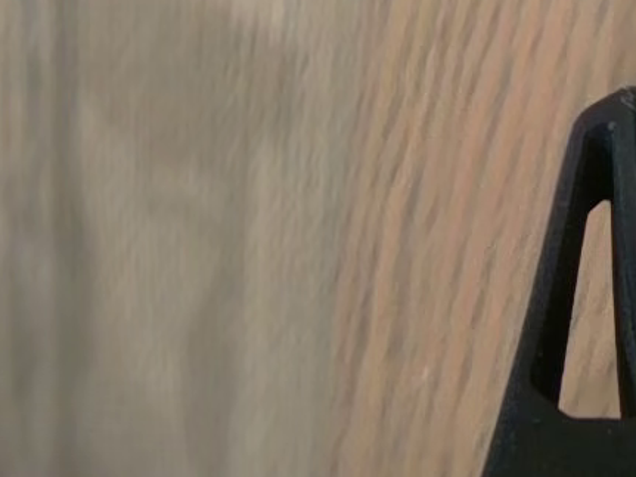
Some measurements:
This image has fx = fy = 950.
How far is the surface at x=93, y=436 to the surface at x=413, y=356? (in inches) Just the number.
=> 7.4
How far is the surface at x=434, y=117 to the surface at x=164, y=0? (in inches) Just the number.
=> 4.3
How far is the surface at x=117, y=92 to the surface at x=450, y=39? (in inches) Just the number.
=> 5.7
